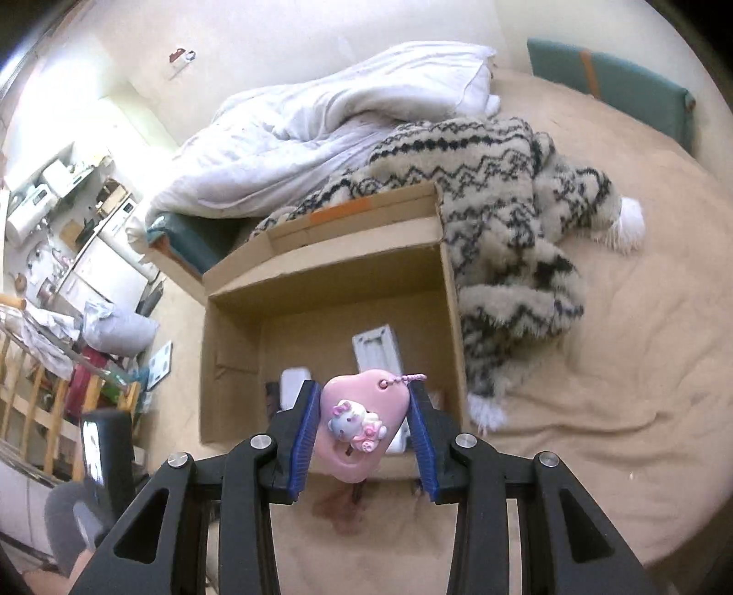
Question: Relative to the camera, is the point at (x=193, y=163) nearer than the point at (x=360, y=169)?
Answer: no

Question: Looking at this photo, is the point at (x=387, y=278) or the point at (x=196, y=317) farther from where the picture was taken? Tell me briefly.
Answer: It's the point at (x=196, y=317).

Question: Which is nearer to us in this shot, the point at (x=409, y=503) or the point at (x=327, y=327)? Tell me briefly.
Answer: Should be the point at (x=409, y=503).

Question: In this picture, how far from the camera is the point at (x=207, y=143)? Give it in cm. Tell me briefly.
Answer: Approximately 62.2 centimeters.

